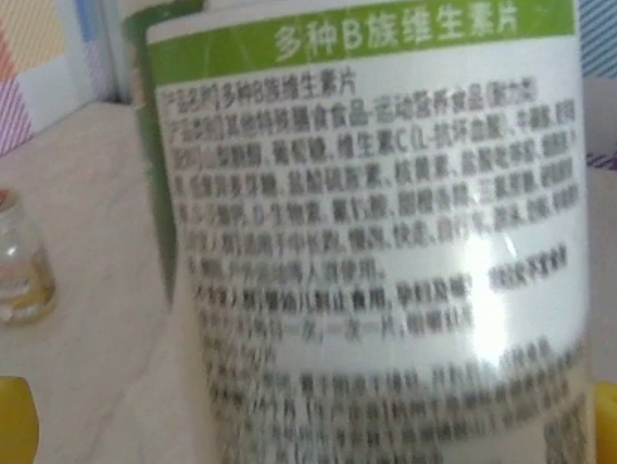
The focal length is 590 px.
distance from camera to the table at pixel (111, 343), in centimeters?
Around 41.3 centimeters

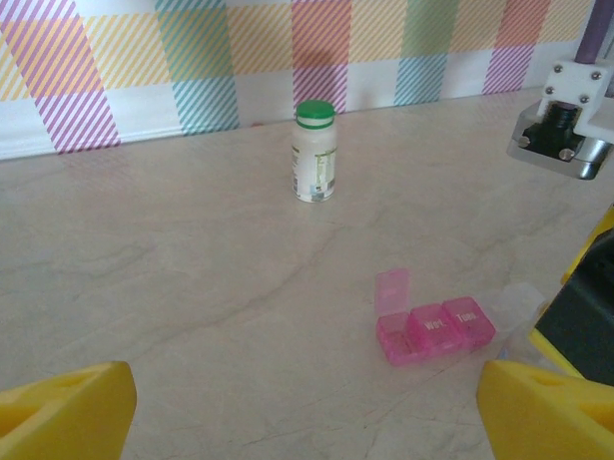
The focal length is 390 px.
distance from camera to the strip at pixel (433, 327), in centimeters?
Around 30.2 centimeters

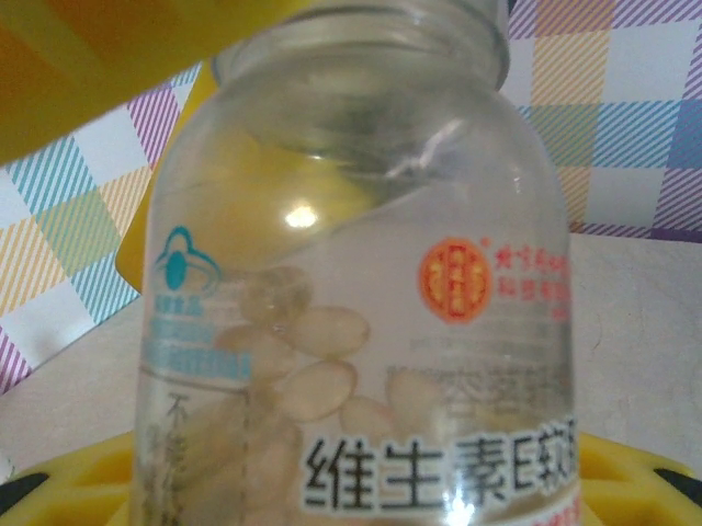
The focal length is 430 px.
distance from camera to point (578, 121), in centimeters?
Around 59.0 centimeters

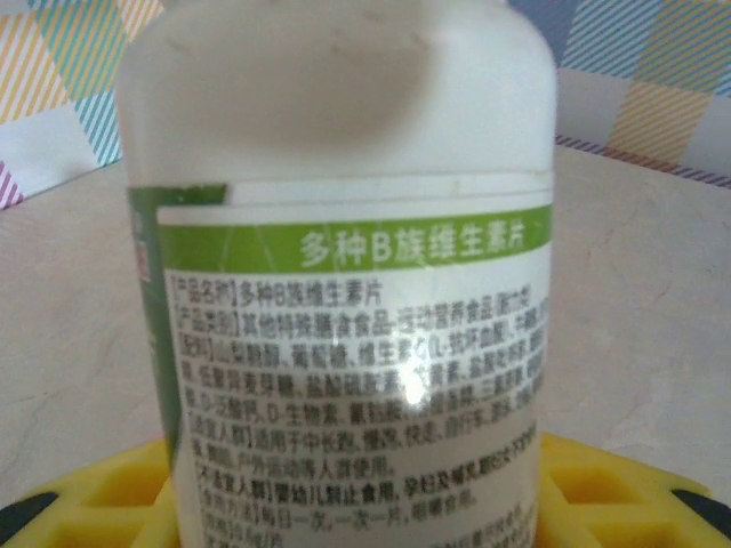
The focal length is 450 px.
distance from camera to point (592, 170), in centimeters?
Around 53.1 centimeters

